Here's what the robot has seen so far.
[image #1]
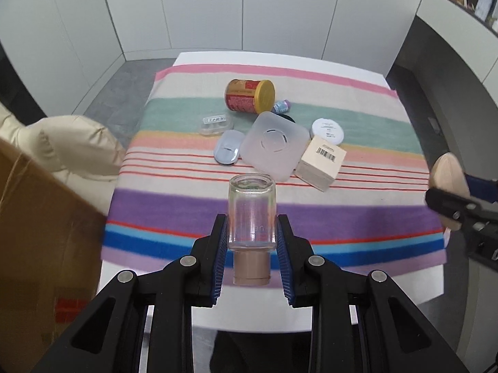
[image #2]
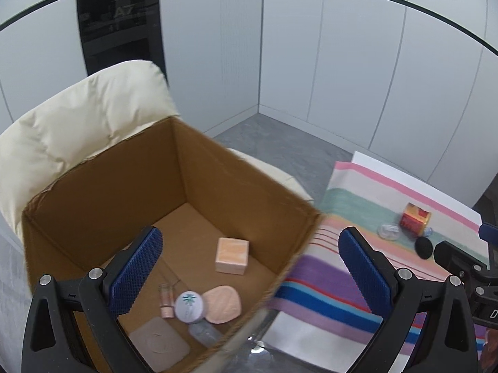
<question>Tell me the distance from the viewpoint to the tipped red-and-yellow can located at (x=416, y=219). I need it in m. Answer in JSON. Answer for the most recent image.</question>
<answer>{"result_m": 0.319}</answer>
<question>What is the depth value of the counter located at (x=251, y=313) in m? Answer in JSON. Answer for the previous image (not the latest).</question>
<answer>{"result_m": 0.205}</answer>
